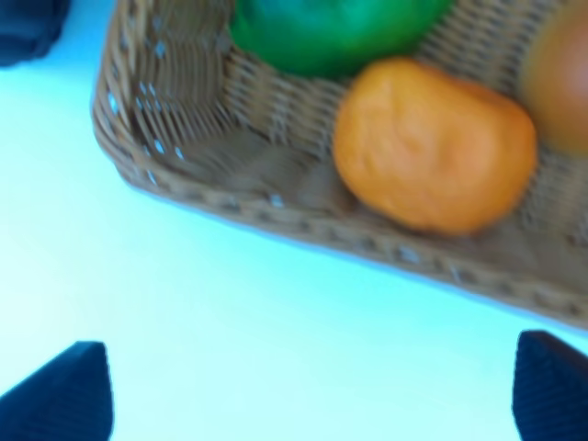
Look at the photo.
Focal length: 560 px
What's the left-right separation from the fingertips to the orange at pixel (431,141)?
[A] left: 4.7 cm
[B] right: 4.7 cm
B
